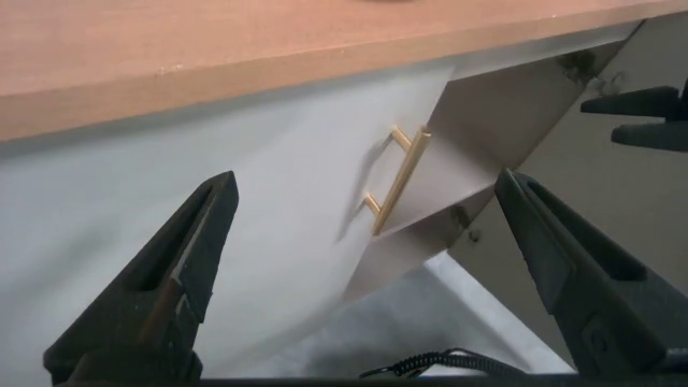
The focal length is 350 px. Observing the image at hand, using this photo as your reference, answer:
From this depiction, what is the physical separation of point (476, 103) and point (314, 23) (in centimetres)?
59.9

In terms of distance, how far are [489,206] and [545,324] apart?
0.312m

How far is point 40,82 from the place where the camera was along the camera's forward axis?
11.3cm

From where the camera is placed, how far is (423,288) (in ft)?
3.161

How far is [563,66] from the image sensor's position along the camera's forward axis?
542mm

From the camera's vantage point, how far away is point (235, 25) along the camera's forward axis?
0.163 m

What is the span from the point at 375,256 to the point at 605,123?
0.499 meters

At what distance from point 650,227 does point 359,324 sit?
60.8 centimetres

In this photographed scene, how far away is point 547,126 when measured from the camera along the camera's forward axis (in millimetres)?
598

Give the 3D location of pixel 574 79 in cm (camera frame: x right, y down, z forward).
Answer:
(36.1, -18.8, 53.5)

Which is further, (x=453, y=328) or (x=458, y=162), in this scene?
(x=453, y=328)

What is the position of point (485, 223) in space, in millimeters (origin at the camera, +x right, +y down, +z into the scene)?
(317, 53, 775)

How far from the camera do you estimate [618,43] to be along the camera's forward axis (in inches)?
18.77

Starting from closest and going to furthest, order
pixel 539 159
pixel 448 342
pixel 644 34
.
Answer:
1. pixel 644 34
2. pixel 539 159
3. pixel 448 342

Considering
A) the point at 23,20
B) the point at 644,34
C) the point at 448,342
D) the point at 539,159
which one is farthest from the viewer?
the point at 448,342

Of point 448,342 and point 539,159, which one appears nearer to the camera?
point 539,159

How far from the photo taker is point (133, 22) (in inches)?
5.76

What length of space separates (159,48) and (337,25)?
89 millimetres

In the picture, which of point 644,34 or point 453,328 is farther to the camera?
point 453,328

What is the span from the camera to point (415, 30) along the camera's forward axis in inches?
8.00

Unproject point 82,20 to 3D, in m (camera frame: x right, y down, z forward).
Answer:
(-0.107, -0.073, 0.140)

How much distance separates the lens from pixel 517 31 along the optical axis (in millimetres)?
253

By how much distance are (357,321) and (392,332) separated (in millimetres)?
95
